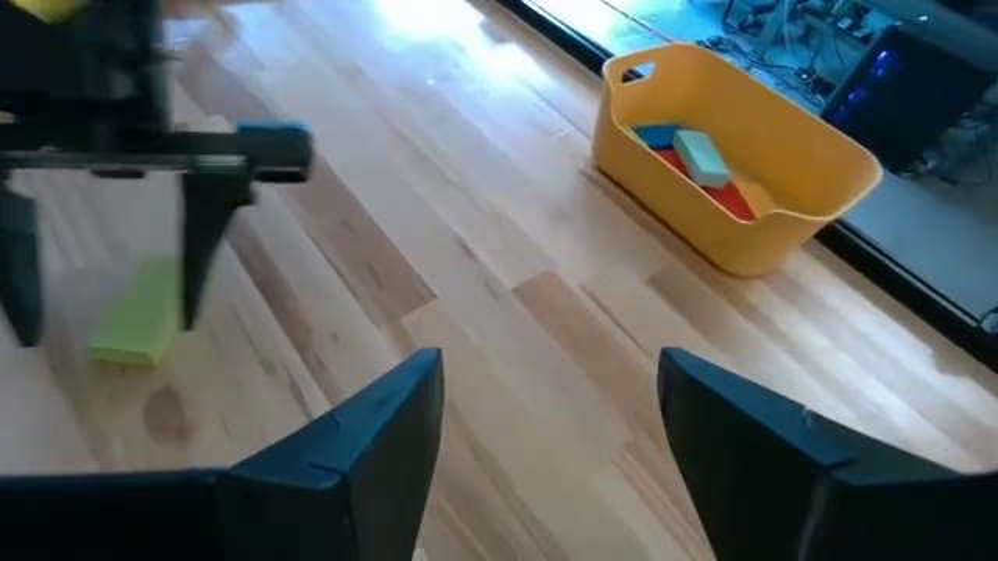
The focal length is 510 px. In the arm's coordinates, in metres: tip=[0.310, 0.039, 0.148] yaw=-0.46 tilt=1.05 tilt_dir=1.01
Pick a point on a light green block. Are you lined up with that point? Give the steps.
Light green block: at (141, 321)
Where the gripper would land if lowered vertically: (469, 542)
Gap right in the picture: about -0.175 m
Gap up in the picture: about 0.091 m
Picture right, in the arm's axes = (cos(yaw), sin(yaw)) = (cos(-0.46), sin(-0.46)) = (0.896, -0.444)
Picture up, in the arm's axes = (-sin(yaw), cos(yaw)) = (0.444, 0.896)
Move = gap right * picture right + gap up * picture up = -0.175 * (0.896, -0.444) + 0.091 * (0.444, 0.896) = (-0.116, 0.159) m
Goal = tip + move = (0.310, 0.039) + (-0.116, 0.159) = (0.194, 0.198) m
Length of the move = sqrt((-0.116)^2 + 0.159^2) = 0.197 m
Lined up (within 0.02 m)? 0.197 >= 0.02, so no
